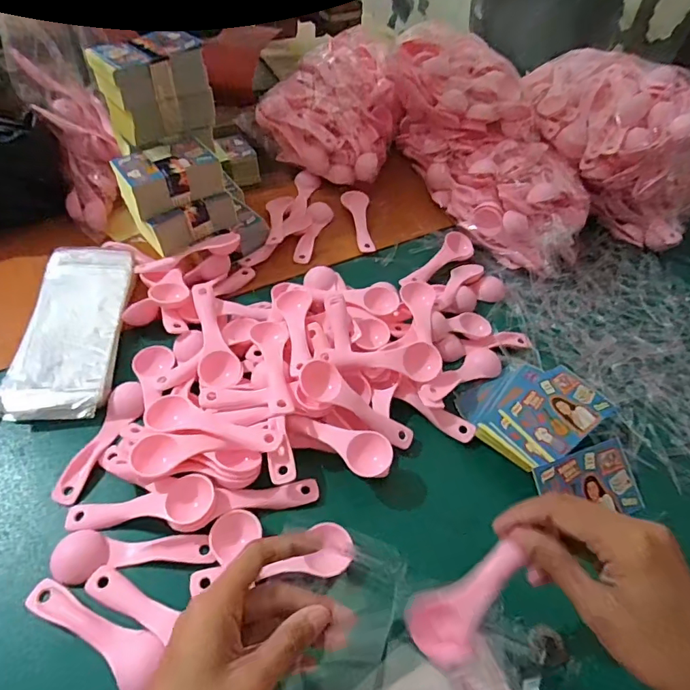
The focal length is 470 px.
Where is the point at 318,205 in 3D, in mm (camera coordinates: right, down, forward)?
(-34, -182, 615)

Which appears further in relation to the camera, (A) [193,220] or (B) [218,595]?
(A) [193,220]

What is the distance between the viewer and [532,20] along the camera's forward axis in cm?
128.9

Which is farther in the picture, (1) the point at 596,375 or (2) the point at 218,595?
(1) the point at 596,375

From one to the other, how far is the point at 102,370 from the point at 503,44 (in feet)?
4.86

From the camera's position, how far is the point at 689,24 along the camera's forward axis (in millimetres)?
1001

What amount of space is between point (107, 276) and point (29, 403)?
14.8 cm

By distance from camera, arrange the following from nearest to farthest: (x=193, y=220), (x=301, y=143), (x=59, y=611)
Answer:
(x=59, y=611) → (x=193, y=220) → (x=301, y=143)

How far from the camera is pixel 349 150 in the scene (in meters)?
0.64

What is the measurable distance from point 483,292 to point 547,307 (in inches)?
2.93

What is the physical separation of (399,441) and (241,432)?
5.25 inches

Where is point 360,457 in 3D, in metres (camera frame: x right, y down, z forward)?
(0.013, 0.088, 0.371)

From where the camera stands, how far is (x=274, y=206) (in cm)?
59.8

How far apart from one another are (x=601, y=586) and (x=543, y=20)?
1481 millimetres

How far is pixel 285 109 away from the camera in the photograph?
25.06 inches

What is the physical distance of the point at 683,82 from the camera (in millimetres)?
586

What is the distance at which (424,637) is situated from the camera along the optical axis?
294mm

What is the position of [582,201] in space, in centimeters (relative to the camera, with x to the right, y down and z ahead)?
(28.3, -17.1, 56.3)

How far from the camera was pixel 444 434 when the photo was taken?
421 millimetres

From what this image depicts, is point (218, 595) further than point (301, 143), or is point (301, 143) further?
point (301, 143)

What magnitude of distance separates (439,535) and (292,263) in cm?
33.7

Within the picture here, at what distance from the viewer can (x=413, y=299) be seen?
0.49m

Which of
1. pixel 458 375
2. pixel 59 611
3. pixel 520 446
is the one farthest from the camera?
pixel 458 375
